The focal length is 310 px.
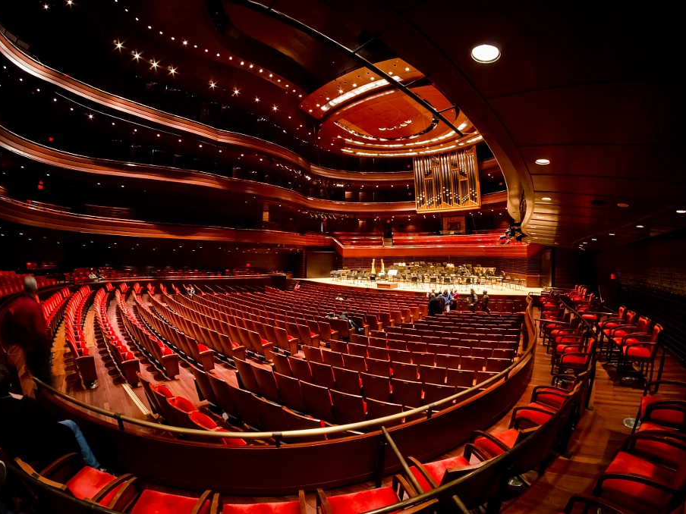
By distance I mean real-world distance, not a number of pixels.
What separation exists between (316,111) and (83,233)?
41.3 ft

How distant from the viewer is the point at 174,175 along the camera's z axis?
1513 cm

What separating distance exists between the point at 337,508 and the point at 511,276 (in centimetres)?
1743

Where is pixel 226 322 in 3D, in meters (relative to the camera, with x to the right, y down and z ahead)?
(-2.53, 1.43, 6.82)

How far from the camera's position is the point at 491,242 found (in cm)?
1796

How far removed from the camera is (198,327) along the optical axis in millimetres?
6304

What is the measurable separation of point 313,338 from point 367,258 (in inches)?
592

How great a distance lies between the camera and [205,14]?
11.6 metres

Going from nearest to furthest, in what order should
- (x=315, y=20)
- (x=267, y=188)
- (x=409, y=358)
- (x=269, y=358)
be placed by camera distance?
(x=409, y=358), (x=269, y=358), (x=315, y=20), (x=267, y=188)

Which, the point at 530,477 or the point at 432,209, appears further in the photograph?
the point at 432,209

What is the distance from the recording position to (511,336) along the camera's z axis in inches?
226

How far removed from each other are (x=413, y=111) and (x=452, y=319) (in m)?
12.3

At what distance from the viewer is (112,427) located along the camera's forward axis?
2.37 metres

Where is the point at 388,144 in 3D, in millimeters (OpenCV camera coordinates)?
(3139, -7702, 21559)

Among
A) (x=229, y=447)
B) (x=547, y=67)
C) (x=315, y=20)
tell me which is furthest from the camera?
(x=315, y=20)

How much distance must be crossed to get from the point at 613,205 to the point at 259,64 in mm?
15424

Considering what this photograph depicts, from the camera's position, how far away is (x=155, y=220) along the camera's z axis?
17053mm

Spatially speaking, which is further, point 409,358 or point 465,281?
point 465,281

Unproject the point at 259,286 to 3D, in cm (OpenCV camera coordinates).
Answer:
(-472, 167, 1788)

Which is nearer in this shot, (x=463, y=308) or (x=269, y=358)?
(x=269, y=358)

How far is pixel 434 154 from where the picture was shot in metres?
21.6

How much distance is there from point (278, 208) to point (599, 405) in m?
19.2

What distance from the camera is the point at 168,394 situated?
3210mm
